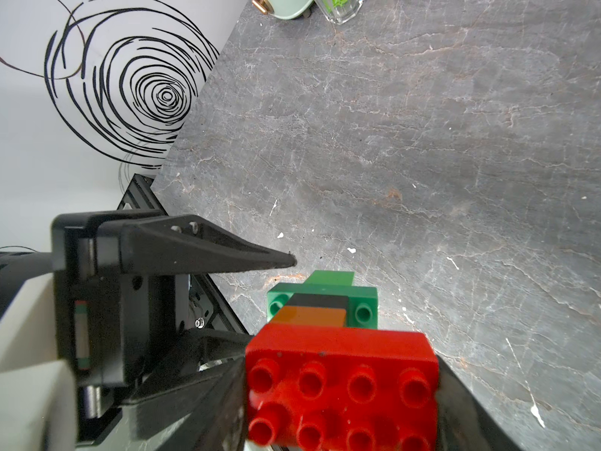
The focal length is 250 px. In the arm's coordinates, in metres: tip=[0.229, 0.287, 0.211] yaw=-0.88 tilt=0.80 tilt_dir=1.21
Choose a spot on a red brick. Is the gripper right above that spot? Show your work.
Red brick: pixel (341, 386)
Where the gripper would land: (339, 368)
Gap right in the picture: about 0.013 m
Gap up in the picture: about 0.003 m
Picture right, in the arm's axes = (cos(yaw), sin(yaw)) = (cos(-0.88), sin(-0.88)) = (0.637, -0.771)
Picture up, in the arm's axes = (-sin(yaw), cos(yaw)) = (0.771, 0.637)
Move = gap right * picture right + gap up * picture up = 0.013 * (0.637, -0.771) + 0.003 * (0.771, 0.637) = (0.011, -0.008) m
Goal = tip + move = (0.229, 0.287) + (0.011, -0.008) = (0.240, 0.279) m
Distance to move = sqrt(0.011^2 + (-0.008)^2) = 0.014 m
Lined up (within 0.02 m)? 0.014 < 0.02, so yes
